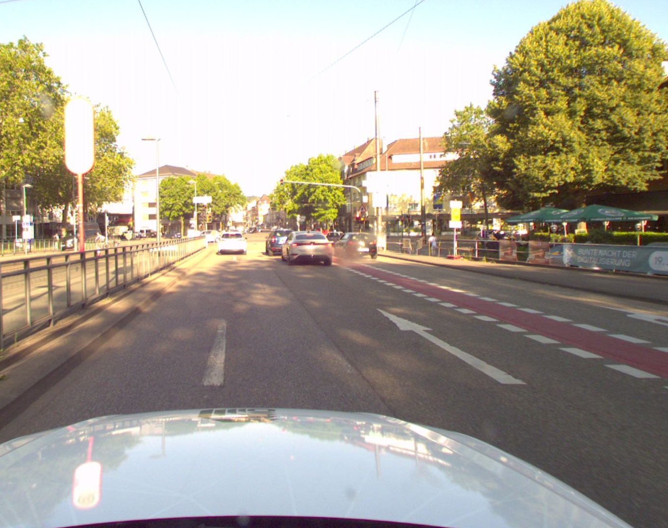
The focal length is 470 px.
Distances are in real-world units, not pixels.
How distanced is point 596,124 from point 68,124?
125 feet

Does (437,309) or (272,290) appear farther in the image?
(272,290)

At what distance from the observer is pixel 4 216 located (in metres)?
61.3

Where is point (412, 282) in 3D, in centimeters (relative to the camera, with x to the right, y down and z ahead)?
(203, 49, 1440)

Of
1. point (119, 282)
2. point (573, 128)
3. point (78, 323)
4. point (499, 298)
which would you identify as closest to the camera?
point (78, 323)

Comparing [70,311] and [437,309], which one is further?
[437,309]

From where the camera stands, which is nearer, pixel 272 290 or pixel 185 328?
pixel 185 328

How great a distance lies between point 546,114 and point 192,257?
91.5 feet

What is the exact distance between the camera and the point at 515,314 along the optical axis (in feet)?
30.7

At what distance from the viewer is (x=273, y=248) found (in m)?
27.2

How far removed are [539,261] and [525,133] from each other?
2165 cm

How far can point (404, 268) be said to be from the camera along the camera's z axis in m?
19.6

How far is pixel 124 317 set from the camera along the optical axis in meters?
7.25

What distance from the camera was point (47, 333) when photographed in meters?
5.43

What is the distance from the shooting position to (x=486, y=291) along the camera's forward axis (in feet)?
42.5

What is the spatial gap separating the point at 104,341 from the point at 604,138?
139 feet

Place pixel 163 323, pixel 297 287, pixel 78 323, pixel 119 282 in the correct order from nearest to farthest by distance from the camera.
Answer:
pixel 78 323, pixel 163 323, pixel 119 282, pixel 297 287

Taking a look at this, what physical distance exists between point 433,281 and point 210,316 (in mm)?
8289

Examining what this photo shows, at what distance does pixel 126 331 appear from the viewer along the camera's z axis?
22.3ft

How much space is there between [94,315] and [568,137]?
37.9 metres

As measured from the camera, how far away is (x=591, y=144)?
125 feet

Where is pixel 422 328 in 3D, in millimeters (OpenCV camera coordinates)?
(1256, 969, 7920)

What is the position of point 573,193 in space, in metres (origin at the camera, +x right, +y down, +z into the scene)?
(18.23, -5.77, 42.46)
